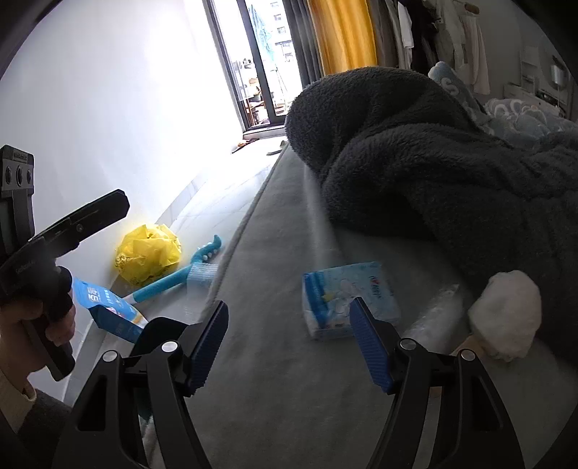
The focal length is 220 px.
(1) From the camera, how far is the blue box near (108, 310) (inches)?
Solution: 19.9 in
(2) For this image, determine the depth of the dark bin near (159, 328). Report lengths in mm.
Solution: 402 mm
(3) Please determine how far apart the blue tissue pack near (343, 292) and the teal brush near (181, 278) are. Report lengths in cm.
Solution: 81.4 cm
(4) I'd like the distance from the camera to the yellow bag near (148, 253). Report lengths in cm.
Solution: 84.2 cm
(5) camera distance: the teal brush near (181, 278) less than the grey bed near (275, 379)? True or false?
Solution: false
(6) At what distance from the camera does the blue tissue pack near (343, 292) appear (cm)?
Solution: 16.4 cm
